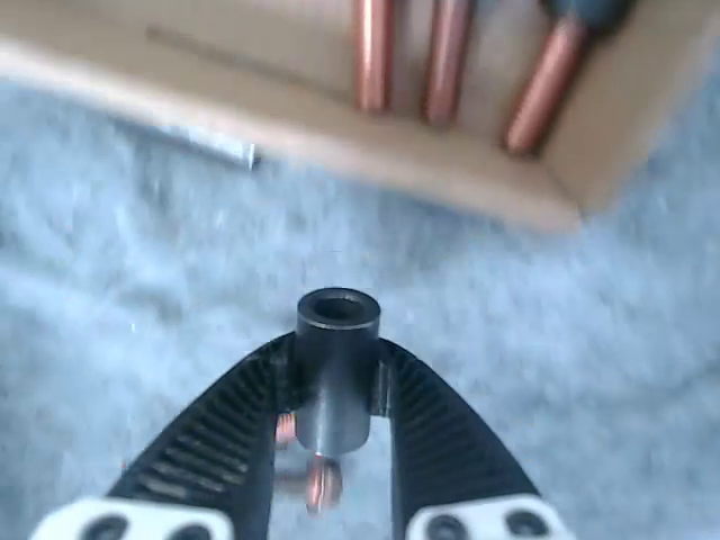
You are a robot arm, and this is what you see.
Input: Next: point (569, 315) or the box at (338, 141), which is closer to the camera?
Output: Depth-wise, of point (569, 315) and the box at (338, 141), the nearer is the box at (338, 141).
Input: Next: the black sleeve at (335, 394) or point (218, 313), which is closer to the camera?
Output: Depth-wise, of the black sleeve at (335, 394) and point (218, 313), the nearer is the black sleeve at (335, 394).
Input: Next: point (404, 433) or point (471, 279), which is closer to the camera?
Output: Depth-wise, of point (404, 433) and point (471, 279), the nearer is point (404, 433).
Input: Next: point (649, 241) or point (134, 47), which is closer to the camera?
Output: Depth-wise, of point (649, 241) and point (134, 47), the nearer is point (134, 47).
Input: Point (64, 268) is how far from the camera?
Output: Point (64, 268) has a depth from the camera of 6.1 inches.
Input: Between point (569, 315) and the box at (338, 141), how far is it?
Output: Point (569, 315) lies at a distance from the box at (338, 141) of about 4.0 inches.
